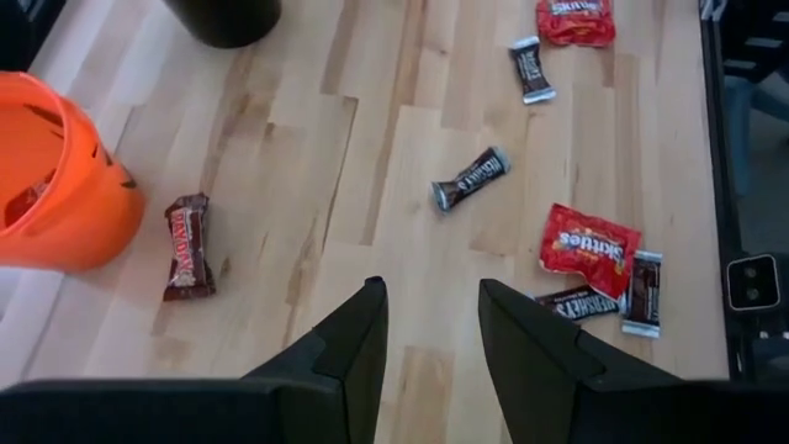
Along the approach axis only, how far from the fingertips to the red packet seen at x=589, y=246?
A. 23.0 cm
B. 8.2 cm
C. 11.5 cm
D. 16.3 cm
A
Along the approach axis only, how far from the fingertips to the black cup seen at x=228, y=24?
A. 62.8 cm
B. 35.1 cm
B
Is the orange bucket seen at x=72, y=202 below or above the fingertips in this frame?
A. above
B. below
A
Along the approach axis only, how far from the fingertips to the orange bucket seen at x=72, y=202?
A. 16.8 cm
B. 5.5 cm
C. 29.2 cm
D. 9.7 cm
A
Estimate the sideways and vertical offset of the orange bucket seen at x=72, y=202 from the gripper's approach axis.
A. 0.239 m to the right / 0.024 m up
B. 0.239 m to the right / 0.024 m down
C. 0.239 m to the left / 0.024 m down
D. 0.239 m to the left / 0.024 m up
C
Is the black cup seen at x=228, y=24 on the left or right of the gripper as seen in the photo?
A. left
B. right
A
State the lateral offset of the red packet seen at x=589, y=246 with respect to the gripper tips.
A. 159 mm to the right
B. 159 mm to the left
A
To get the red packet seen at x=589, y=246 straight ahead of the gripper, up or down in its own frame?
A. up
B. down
B
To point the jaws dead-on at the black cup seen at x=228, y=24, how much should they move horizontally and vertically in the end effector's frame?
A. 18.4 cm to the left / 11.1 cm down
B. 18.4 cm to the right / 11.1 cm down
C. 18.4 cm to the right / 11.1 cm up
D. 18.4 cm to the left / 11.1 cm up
D
